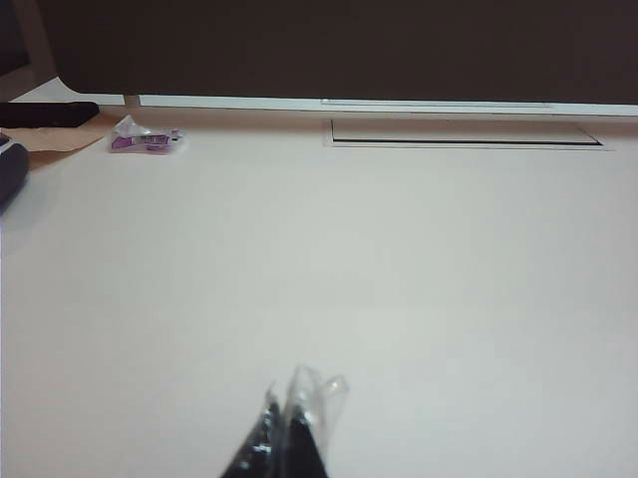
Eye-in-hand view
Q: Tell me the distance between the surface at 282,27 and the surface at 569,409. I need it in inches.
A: 22.7 inches.
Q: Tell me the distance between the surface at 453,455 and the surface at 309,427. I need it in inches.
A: 3.0 inches.
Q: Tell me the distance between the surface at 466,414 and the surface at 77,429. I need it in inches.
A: 8.3 inches.
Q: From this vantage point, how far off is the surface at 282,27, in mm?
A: 631 millimetres.
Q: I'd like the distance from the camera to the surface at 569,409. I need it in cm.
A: 26.1 centimetres.
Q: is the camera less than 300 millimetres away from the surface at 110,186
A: No.
